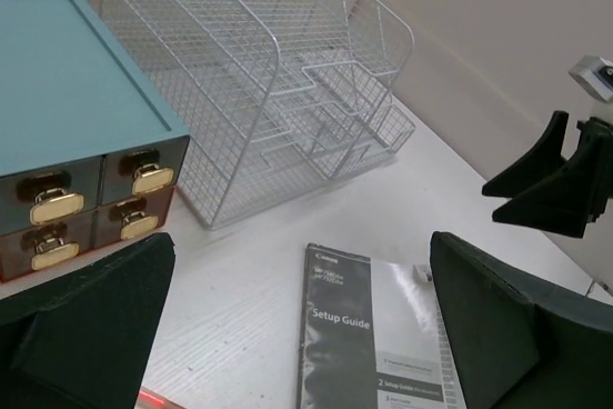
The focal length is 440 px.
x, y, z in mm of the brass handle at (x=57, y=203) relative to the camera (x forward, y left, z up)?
(332, 199, -8)
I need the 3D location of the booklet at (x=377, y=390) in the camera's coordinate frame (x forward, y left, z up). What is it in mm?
(459, -65, -208)
